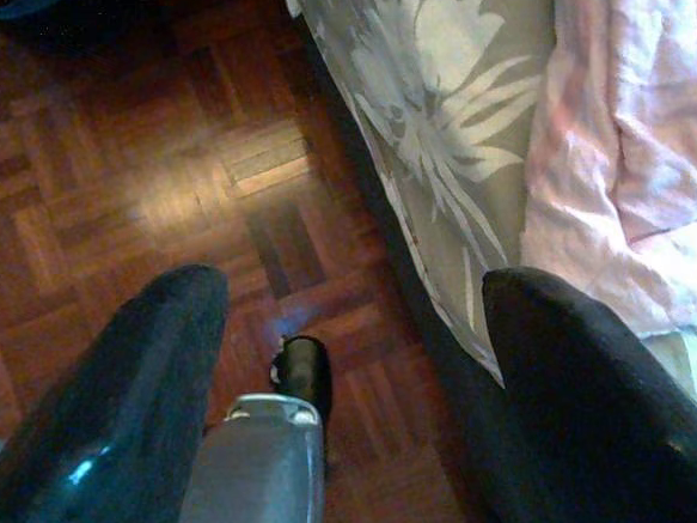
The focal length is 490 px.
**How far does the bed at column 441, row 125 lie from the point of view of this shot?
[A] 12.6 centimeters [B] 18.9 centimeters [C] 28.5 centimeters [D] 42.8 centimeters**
C

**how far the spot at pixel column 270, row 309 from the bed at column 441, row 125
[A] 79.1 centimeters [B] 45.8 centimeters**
B

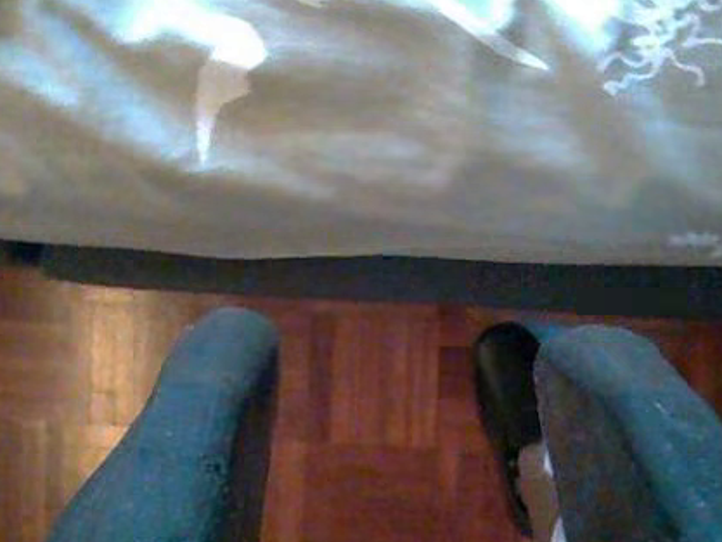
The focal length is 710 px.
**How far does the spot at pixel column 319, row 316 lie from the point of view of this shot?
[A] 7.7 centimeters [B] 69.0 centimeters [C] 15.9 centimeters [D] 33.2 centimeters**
B

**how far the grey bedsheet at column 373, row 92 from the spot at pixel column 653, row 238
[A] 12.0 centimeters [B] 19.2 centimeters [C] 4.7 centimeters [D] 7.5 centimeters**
A

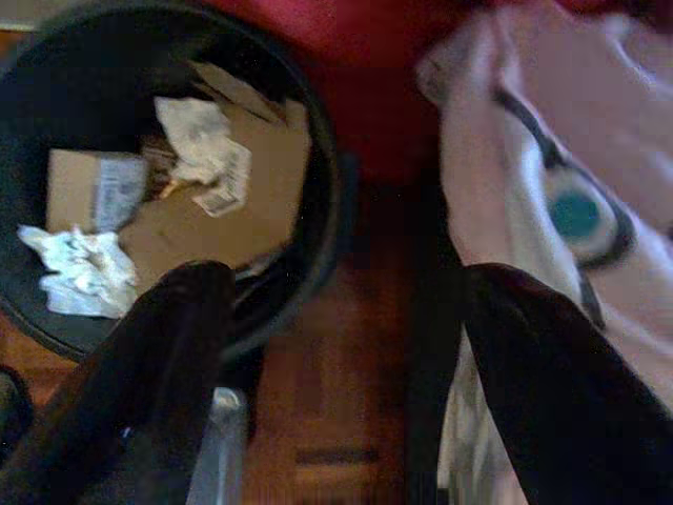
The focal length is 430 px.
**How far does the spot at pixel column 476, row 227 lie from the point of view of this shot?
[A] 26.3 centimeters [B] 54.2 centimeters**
A

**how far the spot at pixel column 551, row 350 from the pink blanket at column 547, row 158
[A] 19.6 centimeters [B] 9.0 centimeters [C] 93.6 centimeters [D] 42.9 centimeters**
A

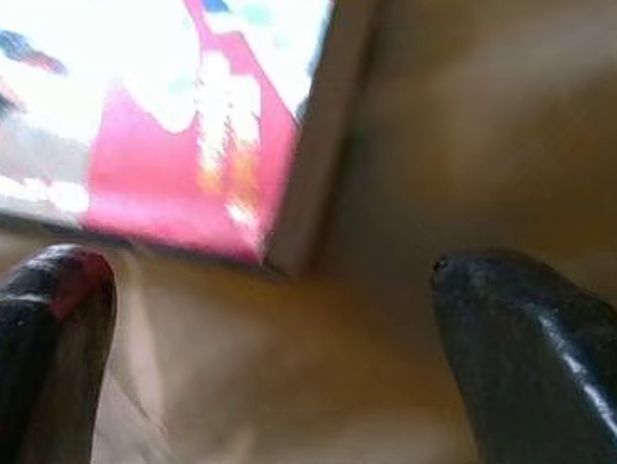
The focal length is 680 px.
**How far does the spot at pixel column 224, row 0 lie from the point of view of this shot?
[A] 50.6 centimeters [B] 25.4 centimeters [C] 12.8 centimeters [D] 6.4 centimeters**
C

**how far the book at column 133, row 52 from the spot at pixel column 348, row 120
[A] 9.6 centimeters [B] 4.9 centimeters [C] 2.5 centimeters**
B

